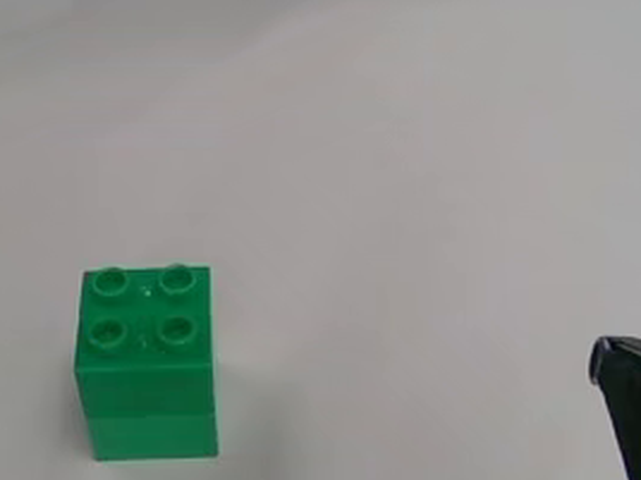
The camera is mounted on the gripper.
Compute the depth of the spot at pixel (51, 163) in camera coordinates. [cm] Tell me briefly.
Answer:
Seen from the camera, the spot at pixel (51, 163) lies at a depth of 31.7cm.
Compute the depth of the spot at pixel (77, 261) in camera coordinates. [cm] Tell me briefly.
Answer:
Seen from the camera, the spot at pixel (77, 261) lies at a depth of 28.2cm.
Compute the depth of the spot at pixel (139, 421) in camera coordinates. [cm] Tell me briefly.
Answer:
Seen from the camera, the spot at pixel (139, 421) lies at a depth of 22.0cm.
